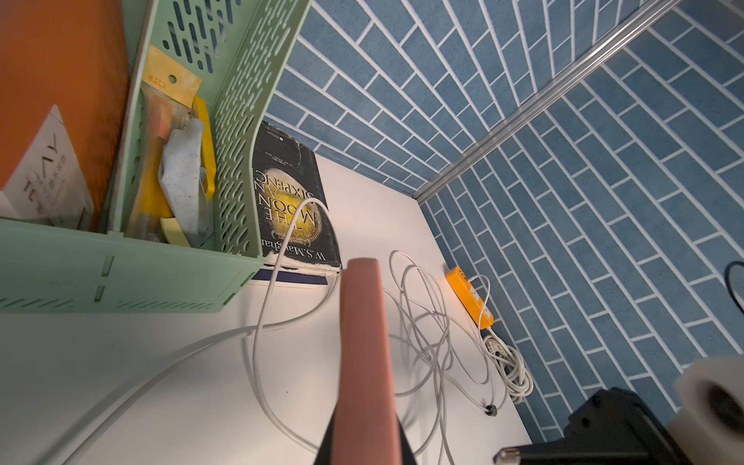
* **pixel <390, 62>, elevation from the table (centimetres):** 19
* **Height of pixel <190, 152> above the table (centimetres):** 5
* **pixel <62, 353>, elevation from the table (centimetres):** 0
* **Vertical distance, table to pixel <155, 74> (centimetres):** 3
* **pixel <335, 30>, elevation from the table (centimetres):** 17
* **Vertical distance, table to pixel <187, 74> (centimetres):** 5
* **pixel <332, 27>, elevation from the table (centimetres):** 17
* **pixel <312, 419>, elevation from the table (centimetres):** 0
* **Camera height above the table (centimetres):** 25
